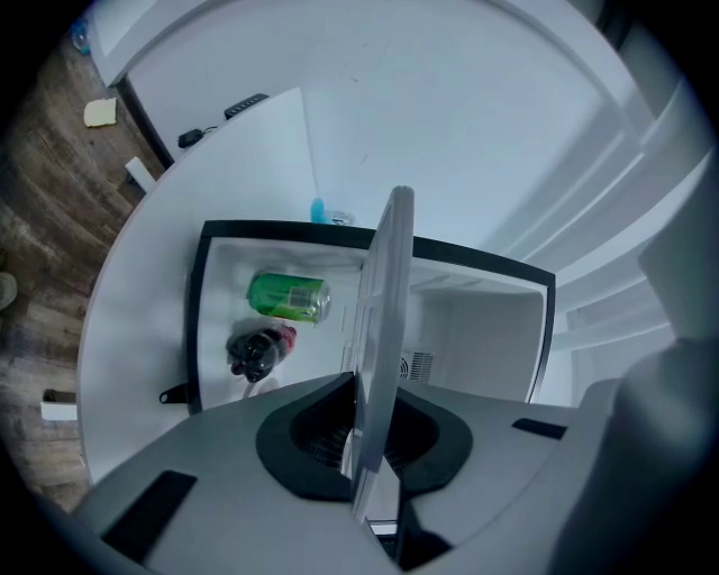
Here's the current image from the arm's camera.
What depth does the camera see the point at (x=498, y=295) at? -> Looking through the camera, the point at (x=498, y=295) is about 21.4 cm away.
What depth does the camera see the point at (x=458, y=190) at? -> Looking through the camera, the point at (x=458, y=190) is about 50.8 cm away.
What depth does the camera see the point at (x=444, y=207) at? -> Looking through the camera, the point at (x=444, y=207) is about 58.8 cm away.
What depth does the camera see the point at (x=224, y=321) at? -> Looking through the camera, the point at (x=224, y=321) is about 17.9 cm away.
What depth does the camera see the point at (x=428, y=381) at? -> Looking through the camera, the point at (x=428, y=381) is about 34.3 cm away.
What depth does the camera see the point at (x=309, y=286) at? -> Looking through the camera, the point at (x=309, y=286) is about 21.7 cm away.
